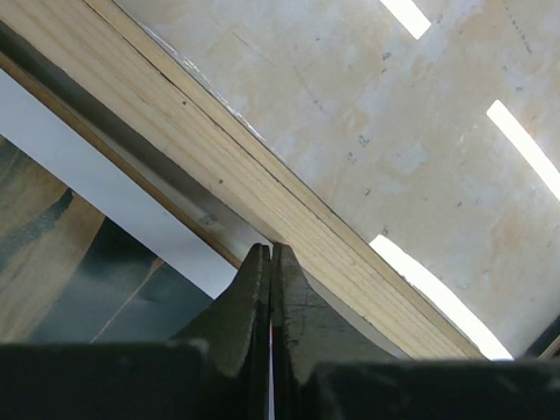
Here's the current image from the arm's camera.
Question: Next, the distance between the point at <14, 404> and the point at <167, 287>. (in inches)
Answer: Estimated: 5.1 in.

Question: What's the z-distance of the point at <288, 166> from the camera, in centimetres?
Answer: That's 16.2 cm.

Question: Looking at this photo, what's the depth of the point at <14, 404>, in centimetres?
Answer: About 3.1 cm.

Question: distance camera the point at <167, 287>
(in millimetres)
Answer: Depth: 158 mm.

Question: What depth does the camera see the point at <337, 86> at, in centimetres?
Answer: It's about 15.8 cm away.

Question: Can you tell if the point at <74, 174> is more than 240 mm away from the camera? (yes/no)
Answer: No

